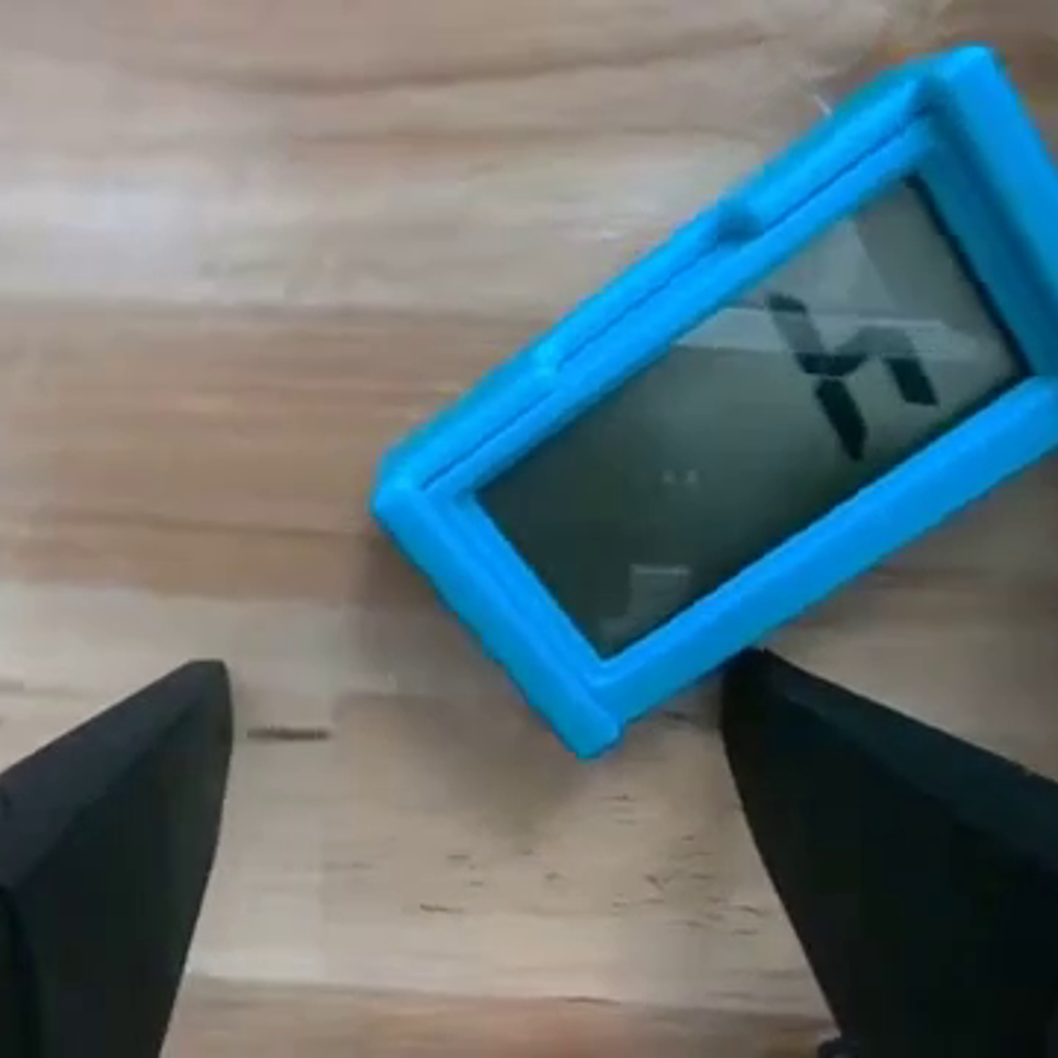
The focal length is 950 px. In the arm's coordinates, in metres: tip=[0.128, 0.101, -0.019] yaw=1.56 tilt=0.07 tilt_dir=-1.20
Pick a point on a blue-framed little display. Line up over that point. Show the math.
Blue-framed little display: at (774, 398)
Where the gripper would land: (498, 689)
Offset right in the image ≈ 0.024 m
Offset up in the image ≈ 0.037 m
Image right, in the arm's axes = (cos(yaw), sin(yaw)) = (cos(1.56), sin(1.56)) = (0.011, 1.000)
Image up, in the arm's axes = (-sin(yaw), cos(yaw)) = (-1.000, 0.011)
Move = offset right × image right + offset up × image up = 0.024 × (0.011, 1.000) + 0.037 × (-1.000, 0.011) = (-0.037, 0.024) m
Goal = tip + move = (0.128, 0.101) + (-0.037, 0.024) = (0.091, 0.125) m
Distance to move = √((-0.037)² + 0.024²) = 0.044 m
Lined up before the move (within 0.02 m)? 0.044 ≥ 0.02, so no
